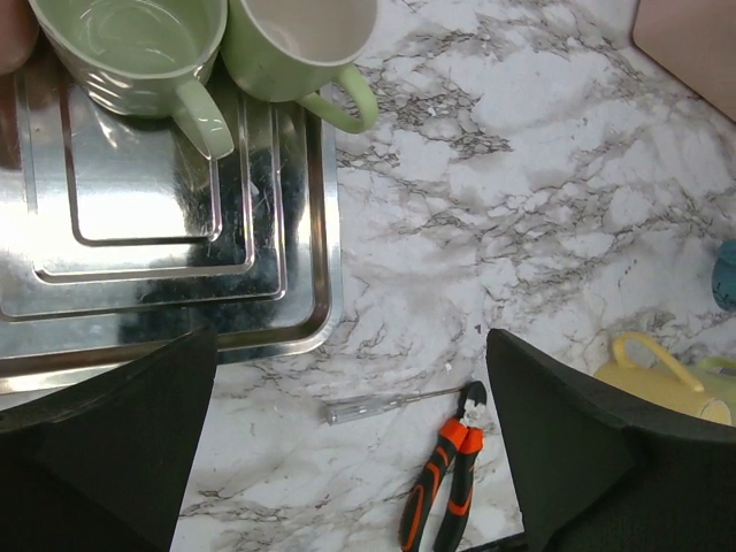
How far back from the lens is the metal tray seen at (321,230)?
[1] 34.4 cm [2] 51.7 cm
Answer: 1
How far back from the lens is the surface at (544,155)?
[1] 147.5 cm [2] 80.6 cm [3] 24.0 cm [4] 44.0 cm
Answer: 4
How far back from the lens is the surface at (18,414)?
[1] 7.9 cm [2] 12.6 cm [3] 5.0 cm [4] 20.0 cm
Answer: 1
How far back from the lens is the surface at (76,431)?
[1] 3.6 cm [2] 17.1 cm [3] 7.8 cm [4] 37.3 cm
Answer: 3
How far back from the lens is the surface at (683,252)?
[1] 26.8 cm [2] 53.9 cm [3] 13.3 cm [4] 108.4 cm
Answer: 2
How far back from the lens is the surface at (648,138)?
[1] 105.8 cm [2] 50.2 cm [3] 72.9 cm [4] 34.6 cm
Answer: 2
